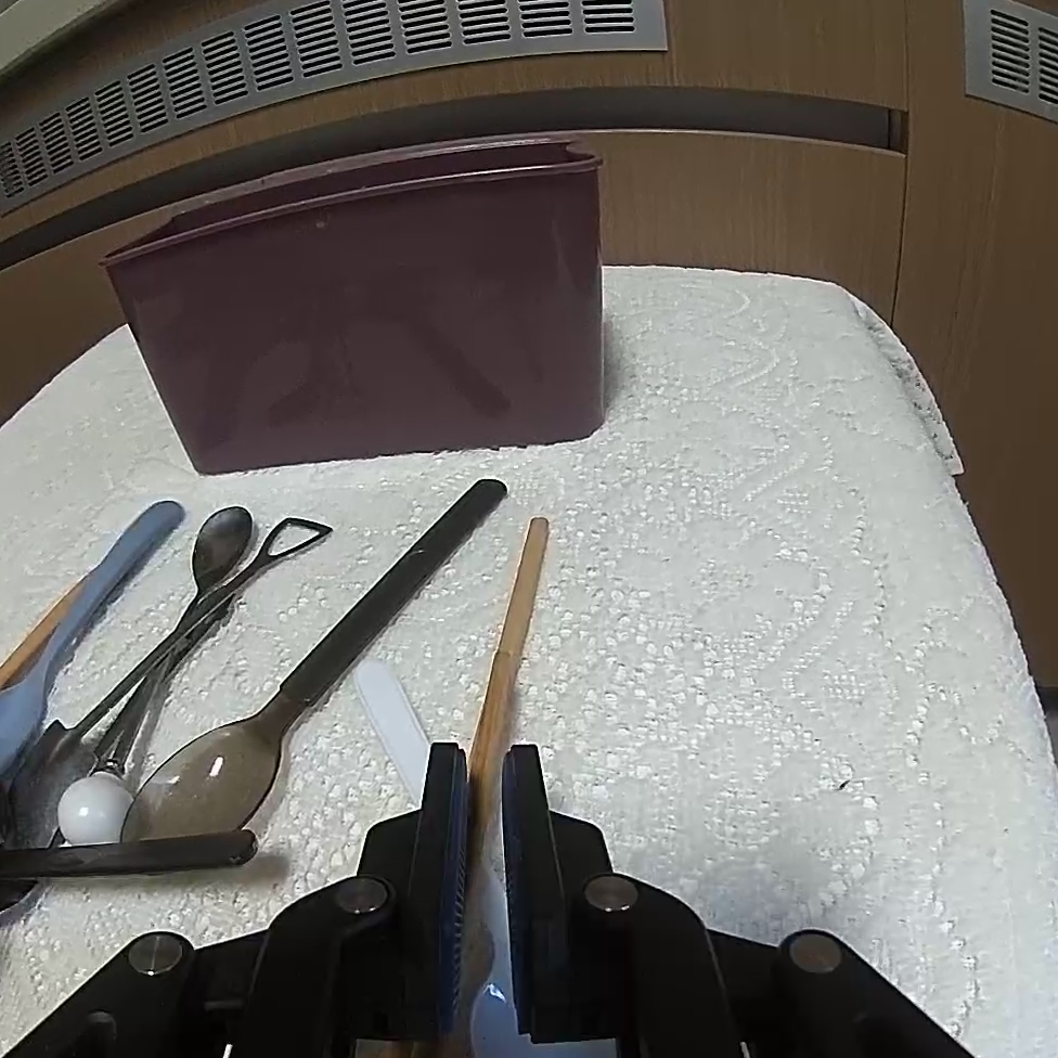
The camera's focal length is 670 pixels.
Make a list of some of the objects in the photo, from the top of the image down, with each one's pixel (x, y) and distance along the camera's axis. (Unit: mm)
1. purple plastic box: [438, 297], 210 mm
2. metal spoon: [219, 779], 151 mm
3. metal spoon: [93, 809], 142 mm

